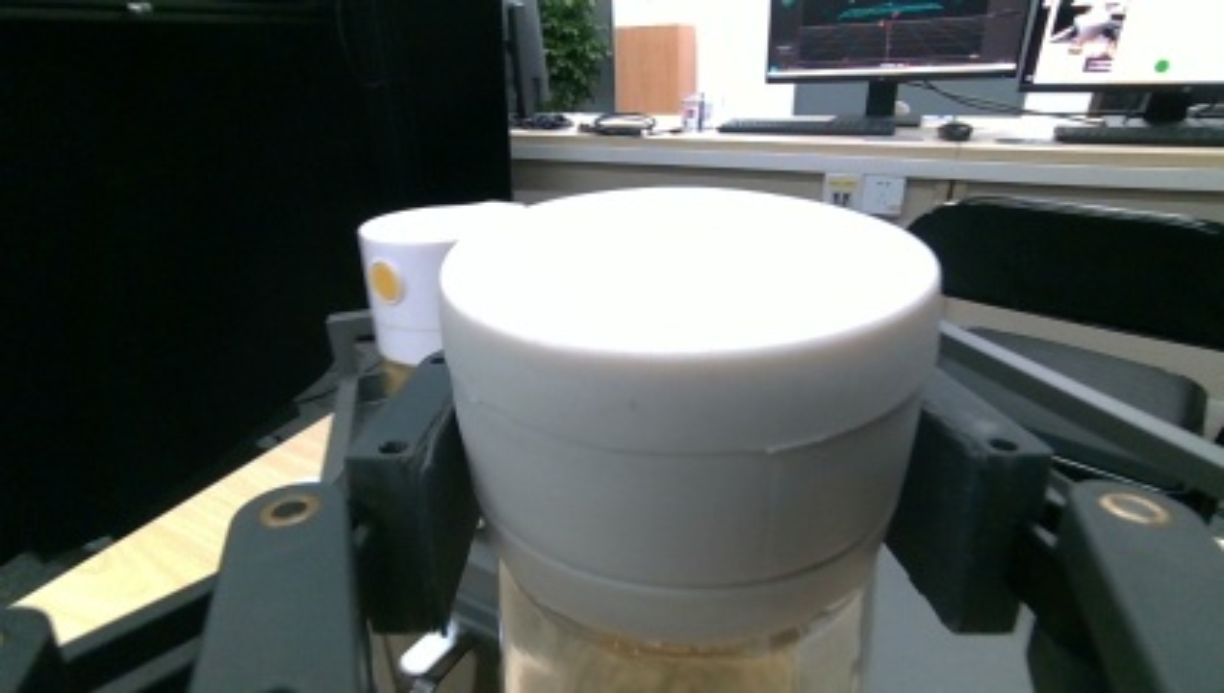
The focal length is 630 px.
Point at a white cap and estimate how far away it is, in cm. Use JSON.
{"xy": [694, 391], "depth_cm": 5.8}
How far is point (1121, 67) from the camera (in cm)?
135.7
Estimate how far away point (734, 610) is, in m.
0.071
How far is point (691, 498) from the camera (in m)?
0.063
